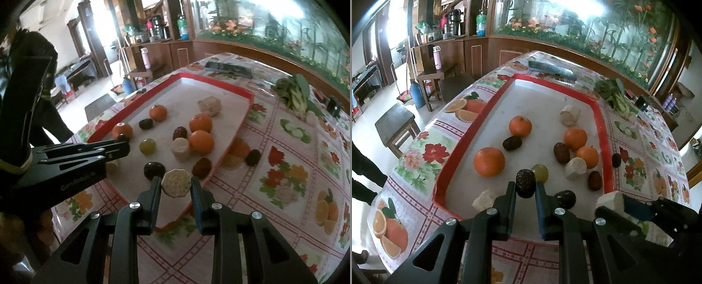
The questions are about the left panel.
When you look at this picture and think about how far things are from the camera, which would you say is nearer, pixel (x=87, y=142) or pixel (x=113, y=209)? Pixel (x=113, y=209).
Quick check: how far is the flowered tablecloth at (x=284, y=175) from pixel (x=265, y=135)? About 7.8 cm.
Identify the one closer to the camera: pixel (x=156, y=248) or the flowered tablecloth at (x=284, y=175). Pixel (x=156, y=248).
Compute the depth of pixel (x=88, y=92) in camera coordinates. About 250.2 cm.
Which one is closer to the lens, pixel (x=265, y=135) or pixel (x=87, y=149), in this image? Pixel (x=87, y=149).
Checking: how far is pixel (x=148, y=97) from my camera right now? About 28.2 cm.
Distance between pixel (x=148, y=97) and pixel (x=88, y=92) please About 314.9 cm.
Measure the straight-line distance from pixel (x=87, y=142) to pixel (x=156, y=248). About 20.4 cm.
